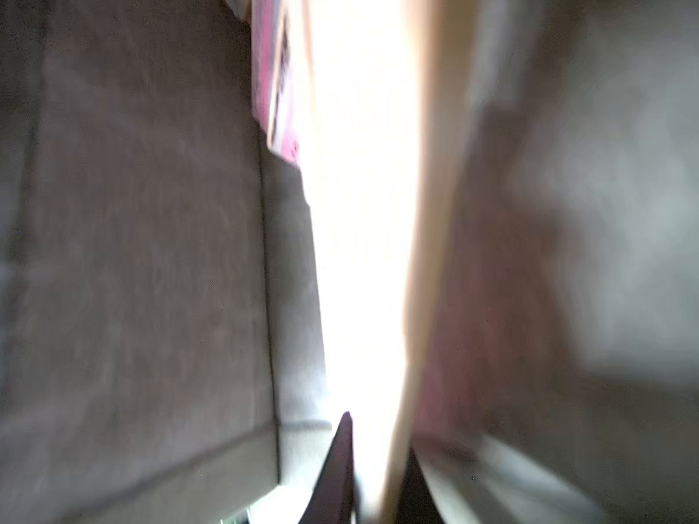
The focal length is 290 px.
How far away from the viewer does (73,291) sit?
0.104m

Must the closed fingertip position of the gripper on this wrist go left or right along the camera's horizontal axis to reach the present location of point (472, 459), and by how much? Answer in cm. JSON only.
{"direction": "right", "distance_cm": 3.0}

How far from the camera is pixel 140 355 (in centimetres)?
11.6

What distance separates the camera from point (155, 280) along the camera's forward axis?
127 mm

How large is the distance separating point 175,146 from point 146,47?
0.044 m

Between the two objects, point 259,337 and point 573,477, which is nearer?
point 573,477

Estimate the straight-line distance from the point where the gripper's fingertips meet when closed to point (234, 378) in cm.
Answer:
8.0

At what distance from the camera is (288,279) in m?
0.164

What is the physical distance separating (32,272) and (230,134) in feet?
0.363

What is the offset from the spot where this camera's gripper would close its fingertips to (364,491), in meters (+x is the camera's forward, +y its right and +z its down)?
(-0.024, -0.003, 0.002)

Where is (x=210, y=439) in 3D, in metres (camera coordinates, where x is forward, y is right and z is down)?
(0.129, -0.058, 0.070)

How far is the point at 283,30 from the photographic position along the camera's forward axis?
136 millimetres

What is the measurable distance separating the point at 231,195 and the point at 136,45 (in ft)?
0.235

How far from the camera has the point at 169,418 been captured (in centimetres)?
11.8

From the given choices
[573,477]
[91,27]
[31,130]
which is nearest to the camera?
[573,477]

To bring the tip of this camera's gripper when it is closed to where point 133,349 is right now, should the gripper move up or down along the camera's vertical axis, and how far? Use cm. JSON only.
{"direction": "up", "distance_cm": 2.0}

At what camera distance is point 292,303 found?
161mm

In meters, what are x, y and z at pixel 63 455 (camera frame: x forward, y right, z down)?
(0.093, -0.083, 0.053)

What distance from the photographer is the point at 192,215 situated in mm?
147

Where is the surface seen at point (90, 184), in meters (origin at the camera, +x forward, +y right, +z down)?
(0.115, -0.095, -0.027)

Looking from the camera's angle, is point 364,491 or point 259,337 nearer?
point 364,491

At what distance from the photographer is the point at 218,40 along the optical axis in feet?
0.599

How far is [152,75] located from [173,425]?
0.145 metres

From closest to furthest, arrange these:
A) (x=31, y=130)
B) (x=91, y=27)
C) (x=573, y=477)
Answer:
(x=573, y=477) < (x=31, y=130) < (x=91, y=27)

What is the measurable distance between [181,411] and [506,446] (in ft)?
0.389

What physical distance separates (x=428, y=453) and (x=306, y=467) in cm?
7.5

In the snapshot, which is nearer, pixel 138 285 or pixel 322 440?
pixel 138 285
